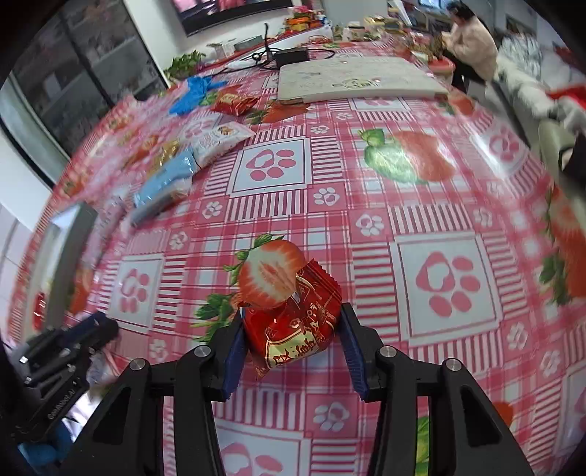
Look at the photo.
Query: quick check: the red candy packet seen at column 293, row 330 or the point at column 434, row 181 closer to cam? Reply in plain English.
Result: From the camera's viewpoint, the closer of the red candy packet seen at column 293, row 330 and the point at column 434, row 181 is the red candy packet seen at column 293, row 330.
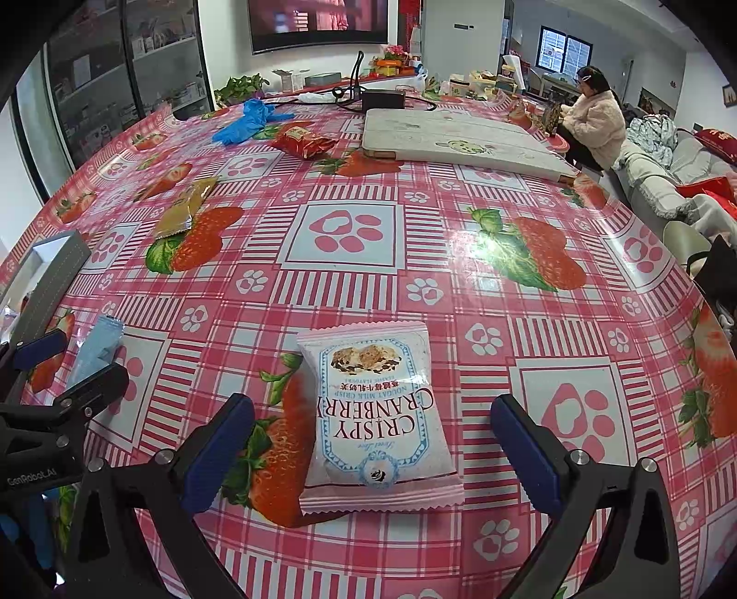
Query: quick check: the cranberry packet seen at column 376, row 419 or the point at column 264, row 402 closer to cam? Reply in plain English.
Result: From the camera's viewpoint, the closer of the cranberry packet seen at column 376, row 419 and the point at column 264, row 402 is the cranberry packet seen at column 376, row 419.
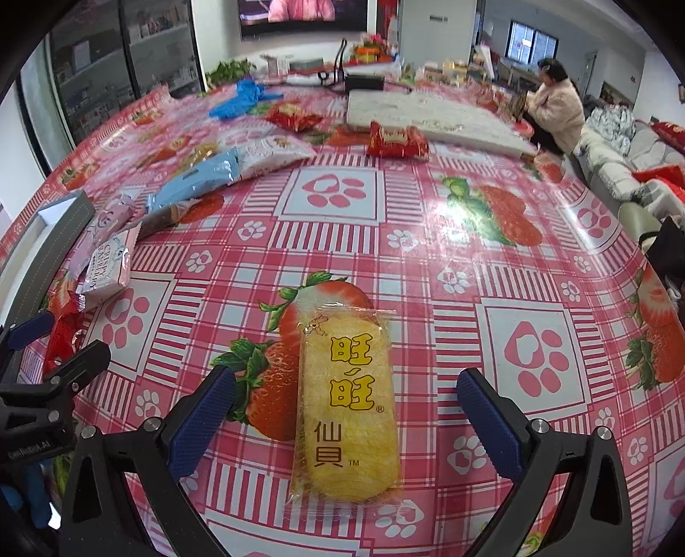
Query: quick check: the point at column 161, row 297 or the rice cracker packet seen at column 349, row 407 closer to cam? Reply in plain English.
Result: From the camera's viewpoint, the closer of the point at column 161, row 297 and the rice cracker packet seen at column 349, row 407 is the rice cracker packet seen at column 349, row 407.
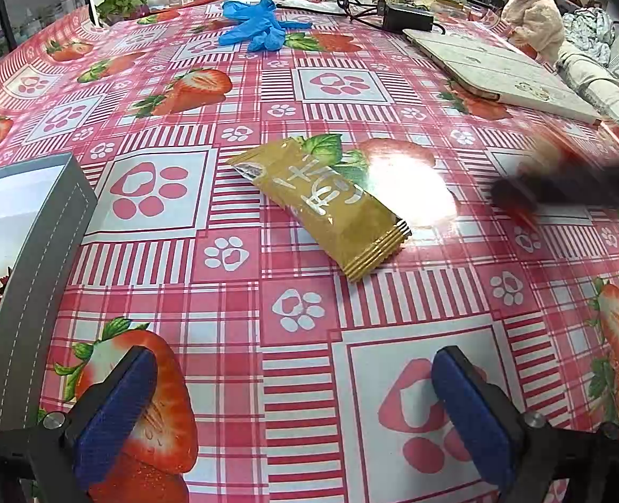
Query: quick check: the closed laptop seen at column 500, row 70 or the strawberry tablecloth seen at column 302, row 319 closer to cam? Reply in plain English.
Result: From the camera's viewpoint, the closer of the closed laptop seen at column 500, row 70 and the strawberry tablecloth seen at column 302, row 319 is the strawberry tablecloth.
